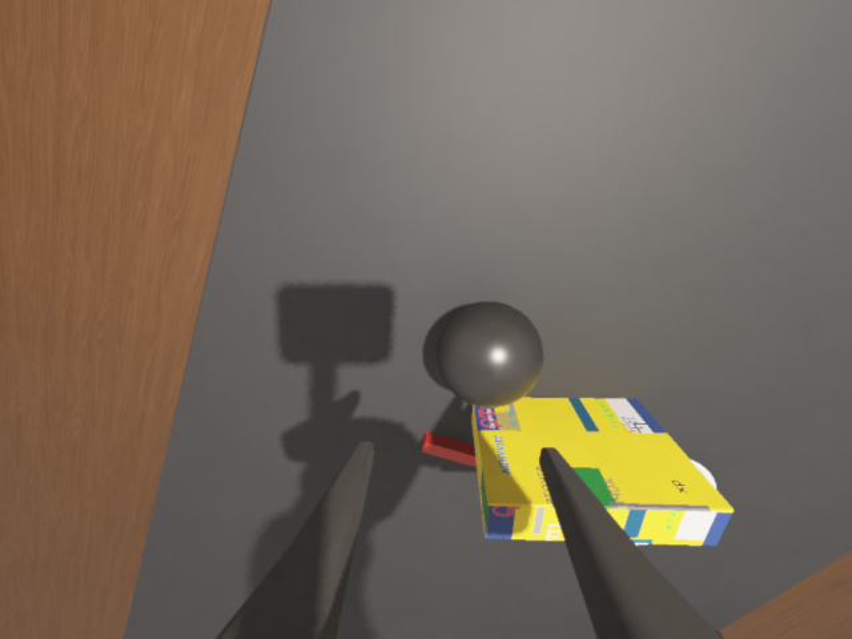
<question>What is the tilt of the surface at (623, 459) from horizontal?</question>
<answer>90°</answer>
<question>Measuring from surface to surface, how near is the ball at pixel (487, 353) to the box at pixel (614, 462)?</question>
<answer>20 millimetres</answer>
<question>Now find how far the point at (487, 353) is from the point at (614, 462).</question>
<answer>92 millimetres</answer>
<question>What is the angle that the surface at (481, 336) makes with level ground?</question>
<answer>48°</answer>
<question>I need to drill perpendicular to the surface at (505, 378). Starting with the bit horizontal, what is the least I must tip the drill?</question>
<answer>80°</answer>
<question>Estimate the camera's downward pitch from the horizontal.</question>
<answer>67°</answer>
